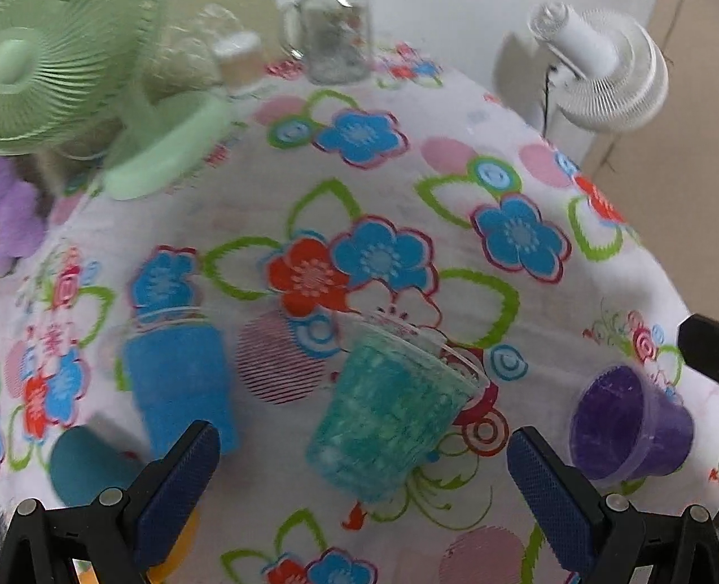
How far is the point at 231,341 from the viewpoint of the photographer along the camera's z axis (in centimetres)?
22.6

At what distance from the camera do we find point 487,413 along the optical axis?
196 millimetres

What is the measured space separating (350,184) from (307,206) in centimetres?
4.0

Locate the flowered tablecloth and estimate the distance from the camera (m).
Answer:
[358,168], 0.288 m

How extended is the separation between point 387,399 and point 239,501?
0.127m

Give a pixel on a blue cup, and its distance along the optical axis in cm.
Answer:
(177,376), 15.8 cm

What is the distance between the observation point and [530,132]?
30.9cm

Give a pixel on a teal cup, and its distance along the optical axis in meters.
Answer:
(391,411), 0.143 meters

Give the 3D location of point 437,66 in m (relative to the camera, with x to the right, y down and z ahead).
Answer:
(0.098, -0.295, 0.372)

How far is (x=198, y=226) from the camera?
0.273 metres

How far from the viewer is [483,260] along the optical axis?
0.792ft

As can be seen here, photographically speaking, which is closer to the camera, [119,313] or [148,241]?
[119,313]

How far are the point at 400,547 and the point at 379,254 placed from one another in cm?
19.6

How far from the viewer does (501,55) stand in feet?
1.872

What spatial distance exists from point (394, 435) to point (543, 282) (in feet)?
0.545

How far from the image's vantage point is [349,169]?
0.288m

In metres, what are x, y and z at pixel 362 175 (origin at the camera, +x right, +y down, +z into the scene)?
(0.003, -0.099, 0.283)

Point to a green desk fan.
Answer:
[30,55]

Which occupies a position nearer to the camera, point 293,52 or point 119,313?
point 119,313

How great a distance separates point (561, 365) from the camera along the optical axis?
0.670ft

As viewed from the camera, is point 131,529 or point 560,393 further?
point 560,393
